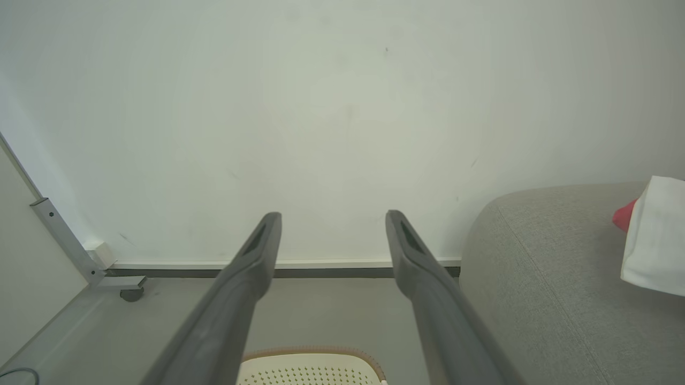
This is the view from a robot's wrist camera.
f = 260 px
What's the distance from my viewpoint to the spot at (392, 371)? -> 22.7 in
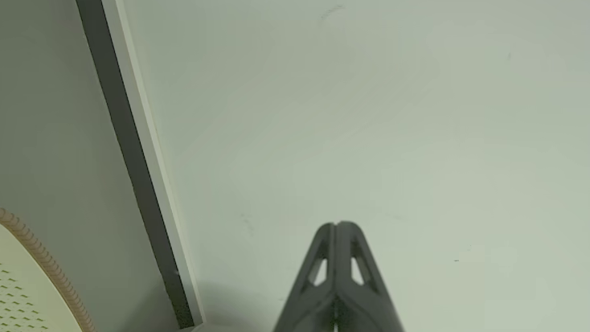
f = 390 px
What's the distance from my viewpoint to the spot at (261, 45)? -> 22.8 in
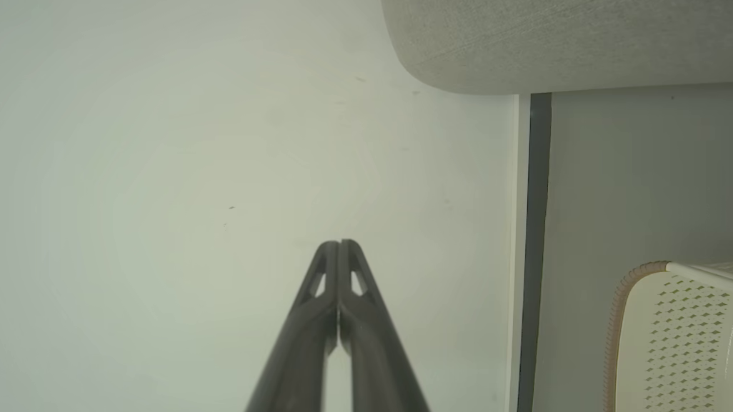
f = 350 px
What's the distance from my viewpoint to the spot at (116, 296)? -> 21.8 in
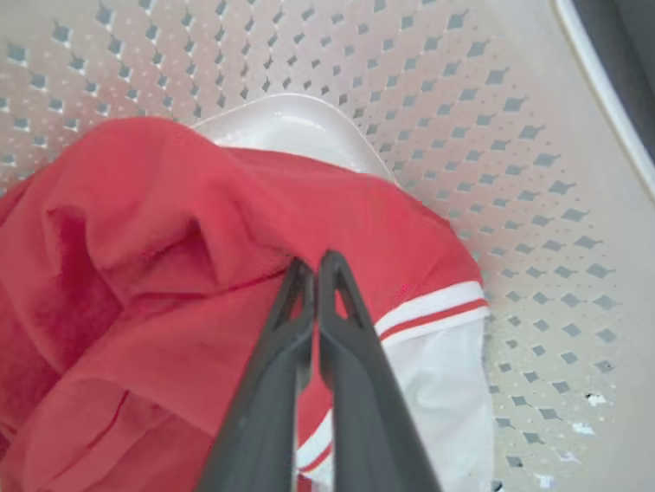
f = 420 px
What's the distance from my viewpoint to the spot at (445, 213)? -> 7.5 in
